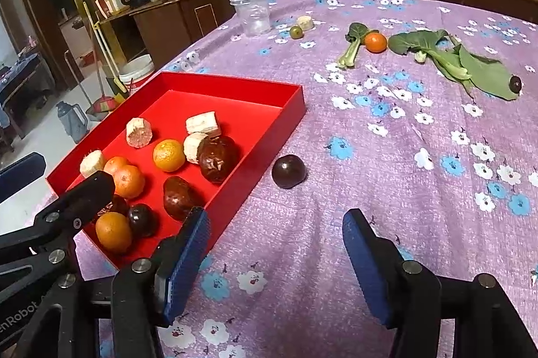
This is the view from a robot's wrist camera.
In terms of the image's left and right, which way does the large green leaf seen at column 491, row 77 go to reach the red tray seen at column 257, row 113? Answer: left
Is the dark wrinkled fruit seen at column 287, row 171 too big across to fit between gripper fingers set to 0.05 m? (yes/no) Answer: no
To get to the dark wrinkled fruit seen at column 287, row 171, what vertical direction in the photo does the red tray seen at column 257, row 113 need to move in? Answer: down
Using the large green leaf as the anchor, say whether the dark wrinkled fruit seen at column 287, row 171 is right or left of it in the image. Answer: left
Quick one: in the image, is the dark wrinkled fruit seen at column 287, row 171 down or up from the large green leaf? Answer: down
